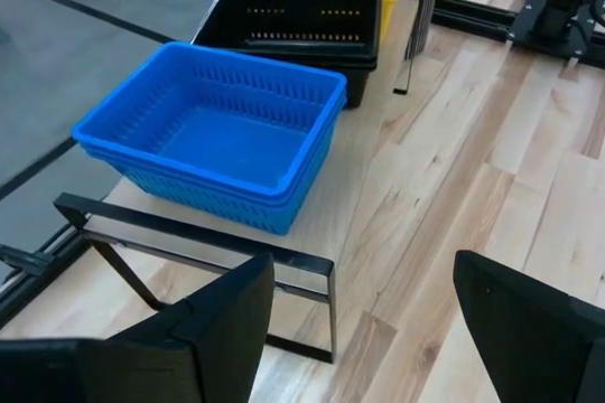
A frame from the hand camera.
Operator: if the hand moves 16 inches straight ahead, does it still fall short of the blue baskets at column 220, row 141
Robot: No.
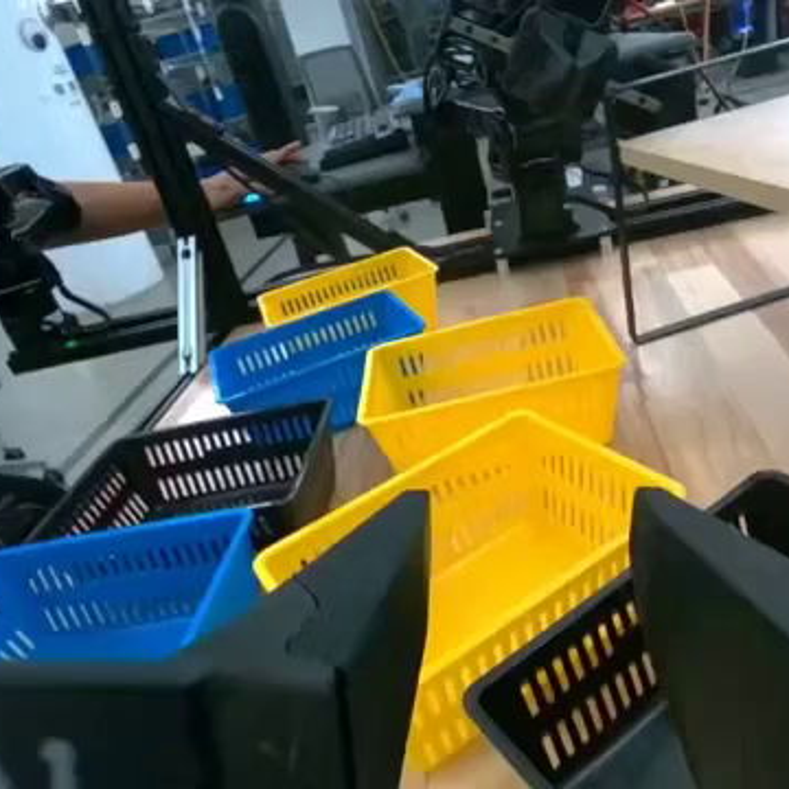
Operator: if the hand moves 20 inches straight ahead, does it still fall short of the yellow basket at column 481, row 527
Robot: No.
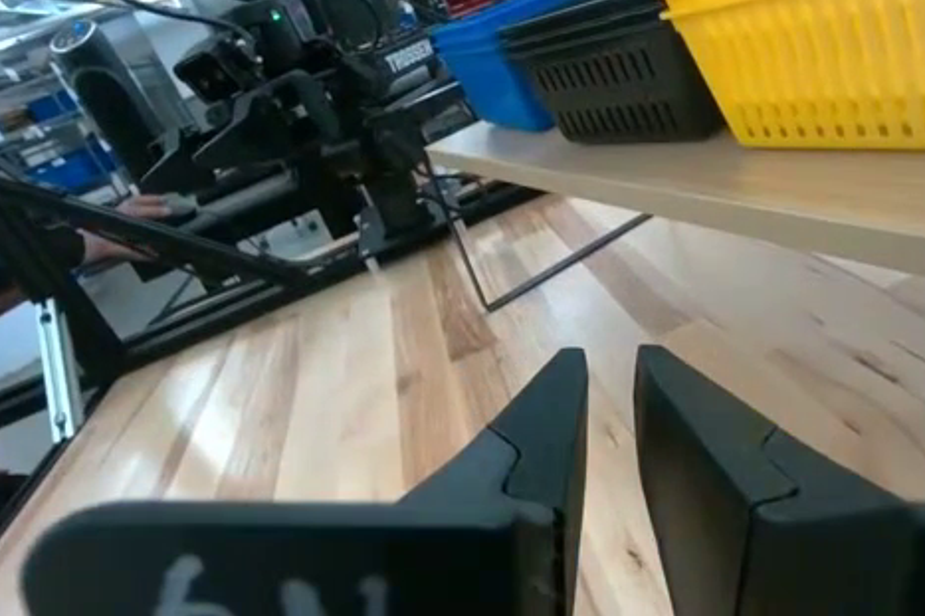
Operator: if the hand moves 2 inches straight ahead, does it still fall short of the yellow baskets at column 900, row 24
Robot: Yes.
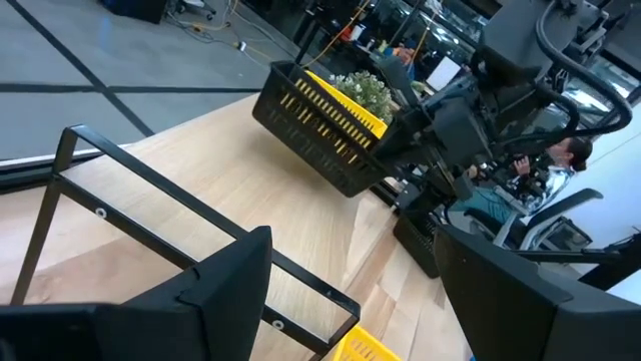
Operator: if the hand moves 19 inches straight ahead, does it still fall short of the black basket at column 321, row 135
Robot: No.
